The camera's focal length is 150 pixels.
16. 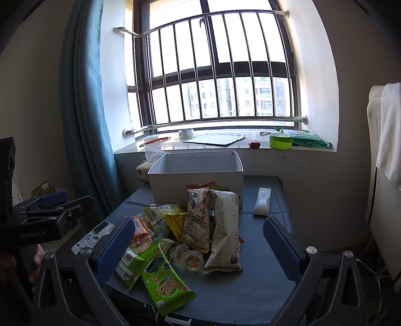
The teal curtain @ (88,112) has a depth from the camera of 0.588 meters.
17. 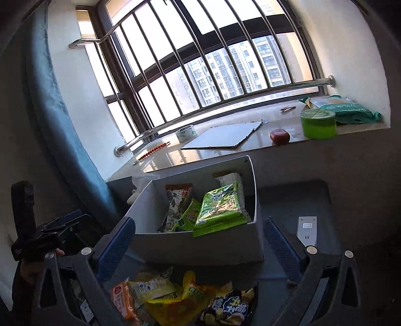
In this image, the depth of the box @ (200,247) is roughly 0.244 meters.
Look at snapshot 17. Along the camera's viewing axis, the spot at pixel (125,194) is 0.671 meters out.
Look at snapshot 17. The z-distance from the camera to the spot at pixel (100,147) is 0.725 meters.
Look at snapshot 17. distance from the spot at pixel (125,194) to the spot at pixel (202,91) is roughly 0.657 meters
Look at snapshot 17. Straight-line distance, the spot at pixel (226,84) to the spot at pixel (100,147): 0.755 meters.
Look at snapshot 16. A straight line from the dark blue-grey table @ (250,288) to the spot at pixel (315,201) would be 0.610 meters long.
